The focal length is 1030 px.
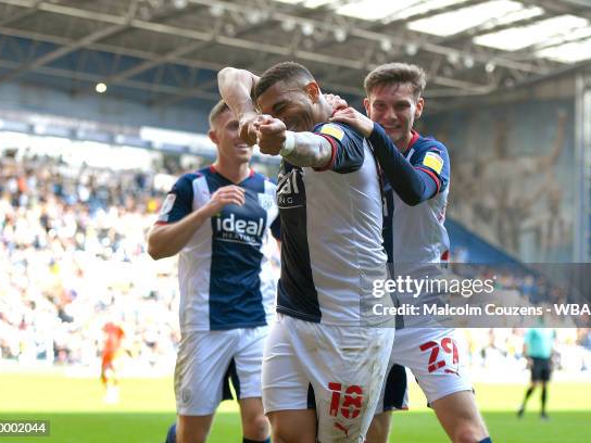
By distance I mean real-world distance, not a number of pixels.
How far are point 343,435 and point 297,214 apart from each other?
3.13ft

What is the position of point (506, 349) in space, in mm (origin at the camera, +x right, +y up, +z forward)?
(6541, -3952, 32004)

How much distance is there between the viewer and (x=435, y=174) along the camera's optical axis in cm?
482

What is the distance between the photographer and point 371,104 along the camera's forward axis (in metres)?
5.37

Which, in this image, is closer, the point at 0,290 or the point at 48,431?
the point at 48,431

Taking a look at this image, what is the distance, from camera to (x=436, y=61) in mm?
35980

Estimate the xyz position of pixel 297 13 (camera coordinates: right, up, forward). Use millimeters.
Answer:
(48, 6070, 30188)

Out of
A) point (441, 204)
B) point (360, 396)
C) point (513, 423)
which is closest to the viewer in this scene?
point (360, 396)

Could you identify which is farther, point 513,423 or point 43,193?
point 43,193

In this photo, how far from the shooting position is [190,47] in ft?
110

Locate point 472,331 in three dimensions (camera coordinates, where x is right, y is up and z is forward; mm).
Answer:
(4929, -3079, 28870)

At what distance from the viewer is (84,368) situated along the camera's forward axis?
27.0m

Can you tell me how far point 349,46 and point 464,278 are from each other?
3017 cm

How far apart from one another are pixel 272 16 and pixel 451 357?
25055 millimetres

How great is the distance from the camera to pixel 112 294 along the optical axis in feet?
97.2

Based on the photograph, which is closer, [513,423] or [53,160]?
[513,423]

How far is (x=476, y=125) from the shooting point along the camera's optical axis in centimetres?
4069

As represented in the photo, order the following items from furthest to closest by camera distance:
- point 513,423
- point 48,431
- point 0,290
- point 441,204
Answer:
point 0,290 > point 513,423 > point 48,431 > point 441,204

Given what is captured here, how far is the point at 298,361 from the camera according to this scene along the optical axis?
4363mm

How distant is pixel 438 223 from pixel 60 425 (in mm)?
8957

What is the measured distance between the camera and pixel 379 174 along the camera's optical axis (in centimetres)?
437

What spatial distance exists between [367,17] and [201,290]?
85.3ft

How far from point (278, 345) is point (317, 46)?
29.8 metres
